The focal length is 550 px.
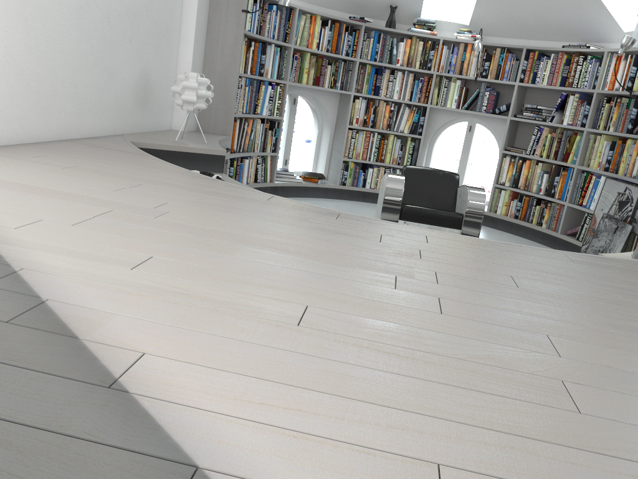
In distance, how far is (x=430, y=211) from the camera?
14.7ft

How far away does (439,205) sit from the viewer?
16.0 ft

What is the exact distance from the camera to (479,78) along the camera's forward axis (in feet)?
20.8

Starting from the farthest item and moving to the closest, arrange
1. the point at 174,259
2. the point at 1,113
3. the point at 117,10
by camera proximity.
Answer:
the point at 117,10 > the point at 1,113 > the point at 174,259

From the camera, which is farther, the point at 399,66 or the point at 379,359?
the point at 399,66

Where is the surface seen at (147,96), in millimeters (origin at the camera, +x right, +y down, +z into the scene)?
(-1367, -1006, 4415)

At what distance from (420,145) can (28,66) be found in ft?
15.2

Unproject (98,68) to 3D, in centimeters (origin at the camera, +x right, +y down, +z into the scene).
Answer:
(-146, -102, 364)

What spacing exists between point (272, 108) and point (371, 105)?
1.35 m

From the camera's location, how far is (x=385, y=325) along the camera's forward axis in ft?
4.38

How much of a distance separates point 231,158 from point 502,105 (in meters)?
3.36

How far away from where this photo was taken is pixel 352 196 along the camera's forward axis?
6.78m

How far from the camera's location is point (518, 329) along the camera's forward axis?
4.75 feet

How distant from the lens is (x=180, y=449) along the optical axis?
0.78 metres

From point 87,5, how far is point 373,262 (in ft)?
8.79

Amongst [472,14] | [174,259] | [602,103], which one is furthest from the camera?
[472,14]

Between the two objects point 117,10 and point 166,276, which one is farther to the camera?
point 117,10

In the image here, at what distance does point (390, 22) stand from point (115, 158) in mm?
4343

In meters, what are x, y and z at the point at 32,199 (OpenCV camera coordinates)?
(-1.01, -0.08, 1.96)

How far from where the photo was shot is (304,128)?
26696 mm

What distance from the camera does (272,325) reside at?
48.6 inches

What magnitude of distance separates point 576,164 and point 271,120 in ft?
10.6

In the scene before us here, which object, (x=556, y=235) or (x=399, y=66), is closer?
(x=556, y=235)
